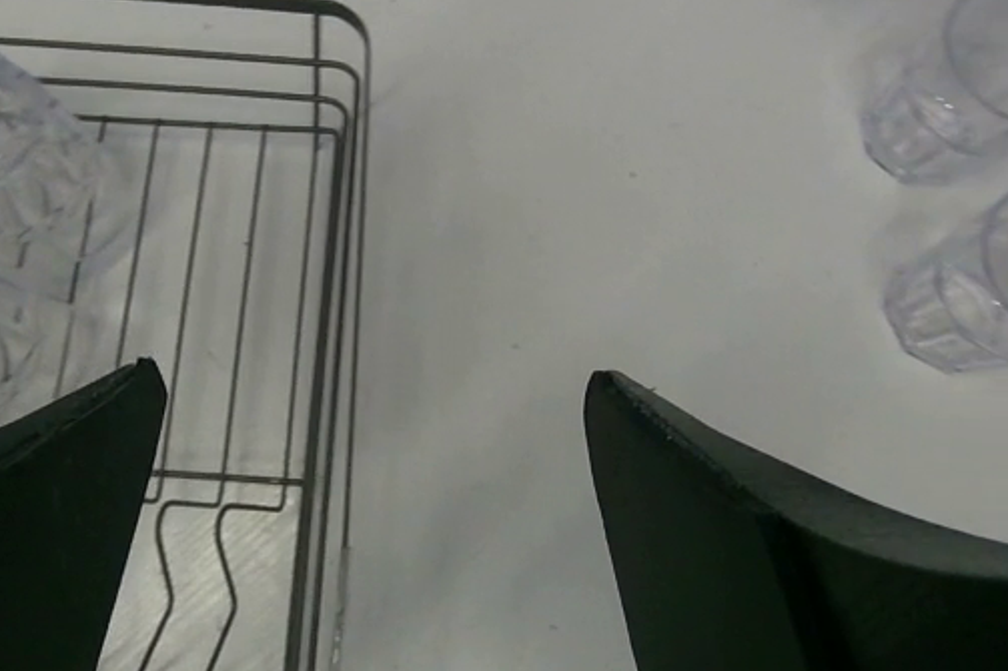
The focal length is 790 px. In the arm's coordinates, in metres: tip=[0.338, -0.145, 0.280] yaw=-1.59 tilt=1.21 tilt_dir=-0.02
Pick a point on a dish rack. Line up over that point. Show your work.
Dish rack: at (229, 97)
Going straight down, the gripper lands at: (389, 495)
Offset right in the picture ≈ -0.099 m
Offset up in the picture ≈ 0.228 m
Picture right, in the arm's axes = (cos(yaw), sin(yaw)) = (cos(-1.59), sin(-1.59)) = (-0.019, -1.000)
Picture up, in the arm's axes = (-sin(yaw), cos(yaw)) = (1.000, -0.019)
Move = offset right × picture right + offset up × picture up = -0.099 × (-0.019, -1.000) + 0.228 × (1.000, -0.019) = (0.230, 0.095) m
New position = tip + move = (0.338, -0.145) + (0.230, 0.095) = (0.568, -0.050) m
Distance to move = √(0.230² + 0.095²) = 0.249 m
Already lined up (within 0.02 m)? 0.249 ≥ 0.02, so no
